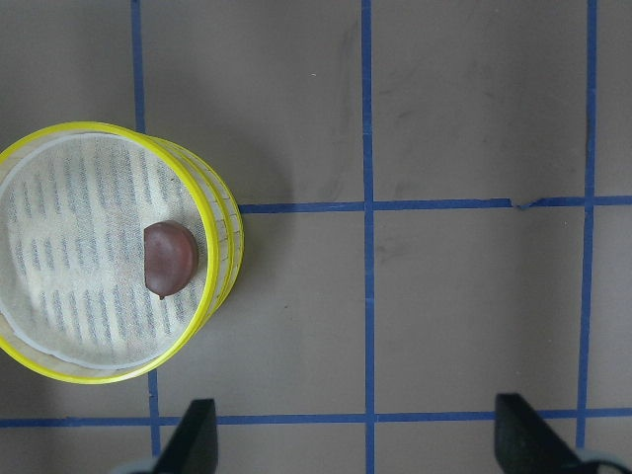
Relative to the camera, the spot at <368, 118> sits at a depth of 48.3 centimeters.
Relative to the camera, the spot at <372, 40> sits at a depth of 47.5 centimeters.
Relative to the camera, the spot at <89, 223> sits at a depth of 41.6 centimeters.
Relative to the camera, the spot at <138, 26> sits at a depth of 47.7 centimeters.
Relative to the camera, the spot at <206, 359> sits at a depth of 51.3 centimeters.
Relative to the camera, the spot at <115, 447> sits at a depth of 52.4 centimeters.
